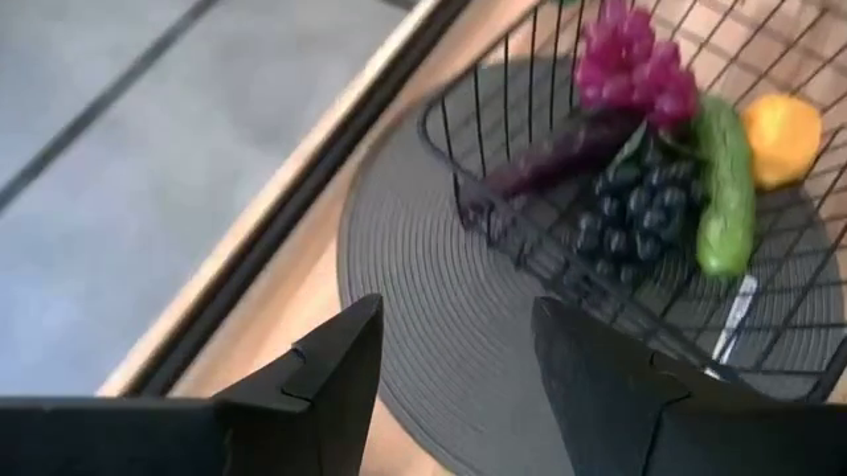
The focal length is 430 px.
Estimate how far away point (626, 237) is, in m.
0.29
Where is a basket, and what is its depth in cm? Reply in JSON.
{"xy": [757, 329], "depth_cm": 29.7}
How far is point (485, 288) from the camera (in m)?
0.32
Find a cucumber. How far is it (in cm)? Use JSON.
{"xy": [728, 218], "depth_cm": 27.9}
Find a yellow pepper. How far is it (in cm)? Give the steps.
Location: (784, 124)
Edges: (777, 94), (794, 180)
Size in the image = √((794 − 777)² + (180 − 94)²) = 88 px
True size ≈ 6.3 cm
Depth = focal length × true size / size in the image = 430 × 6.3 / 88 = 30.8 cm
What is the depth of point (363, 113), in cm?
36.4
